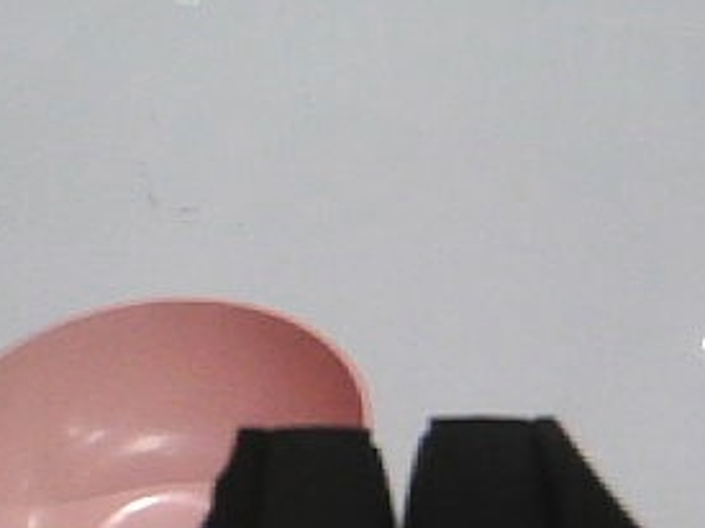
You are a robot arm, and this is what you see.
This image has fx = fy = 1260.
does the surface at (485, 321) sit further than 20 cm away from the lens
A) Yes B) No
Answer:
A)
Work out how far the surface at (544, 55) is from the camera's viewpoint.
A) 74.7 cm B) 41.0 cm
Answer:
A)
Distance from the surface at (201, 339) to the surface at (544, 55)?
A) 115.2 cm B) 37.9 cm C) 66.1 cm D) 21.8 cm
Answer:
B)
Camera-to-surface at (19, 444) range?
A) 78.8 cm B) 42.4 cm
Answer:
B)
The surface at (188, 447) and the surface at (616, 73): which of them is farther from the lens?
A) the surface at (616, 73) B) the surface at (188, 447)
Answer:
A)
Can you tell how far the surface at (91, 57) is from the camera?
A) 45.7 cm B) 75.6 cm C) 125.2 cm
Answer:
B)
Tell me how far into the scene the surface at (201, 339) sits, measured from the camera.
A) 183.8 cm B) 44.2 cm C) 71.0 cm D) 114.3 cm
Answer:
B)
